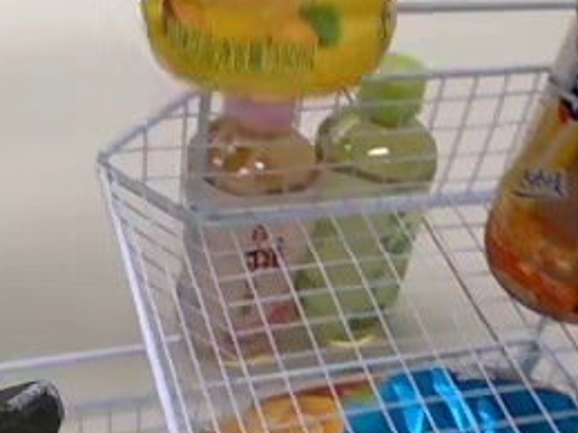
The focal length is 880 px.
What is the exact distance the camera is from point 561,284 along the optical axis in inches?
12.04

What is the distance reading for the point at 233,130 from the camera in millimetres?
398

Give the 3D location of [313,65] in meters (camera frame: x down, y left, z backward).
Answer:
(-0.042, -0.007, -0.252)

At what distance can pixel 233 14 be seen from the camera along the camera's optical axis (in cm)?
24.1

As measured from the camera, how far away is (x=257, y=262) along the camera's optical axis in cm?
43.4

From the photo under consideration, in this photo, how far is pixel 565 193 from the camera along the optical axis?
28.7 cm

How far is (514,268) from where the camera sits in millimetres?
317

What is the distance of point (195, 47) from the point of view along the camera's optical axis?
0.804 ft

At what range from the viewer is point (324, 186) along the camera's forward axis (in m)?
0.429

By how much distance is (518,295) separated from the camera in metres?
0.321

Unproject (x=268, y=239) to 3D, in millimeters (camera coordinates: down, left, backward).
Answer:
(12, 10, -425)
